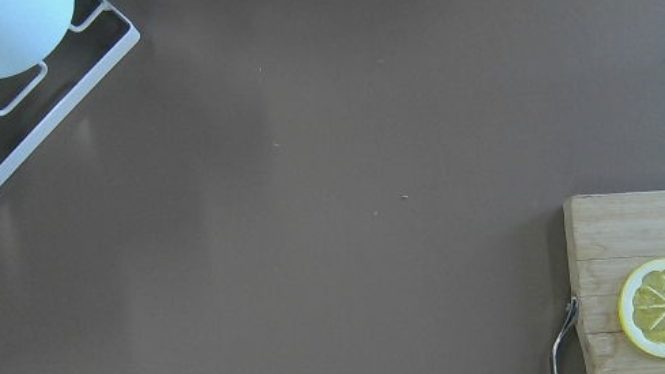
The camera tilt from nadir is 13 degrees.
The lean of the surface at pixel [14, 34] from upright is 31 degrees.
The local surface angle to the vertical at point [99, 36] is 86 degrees.
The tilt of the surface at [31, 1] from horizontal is 57 degrees.
